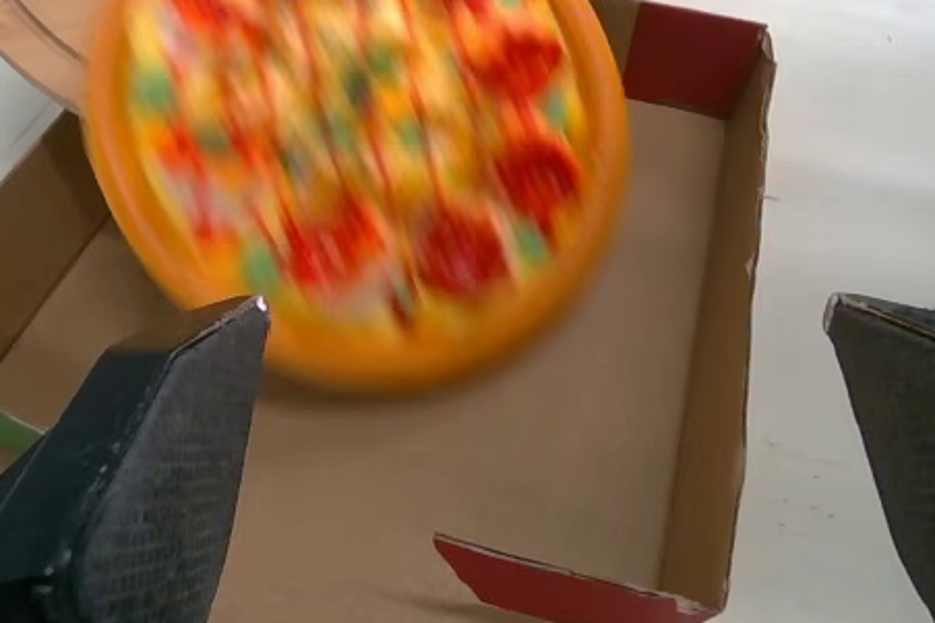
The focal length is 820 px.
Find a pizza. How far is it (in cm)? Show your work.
Position in the image: (354, 108)
Endpoints: (111, 67), (620, 158)
Size in the image = √((620 − 111)² + (158 − 67)²) = 517 px
Real size ≈ 15.2 cm
Depth = focal length × real size / size in the image = 820 × 15.2 / 517 = 24.1 cm
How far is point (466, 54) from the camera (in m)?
0.26
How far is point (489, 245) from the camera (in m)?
0.24
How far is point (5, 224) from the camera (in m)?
0.24
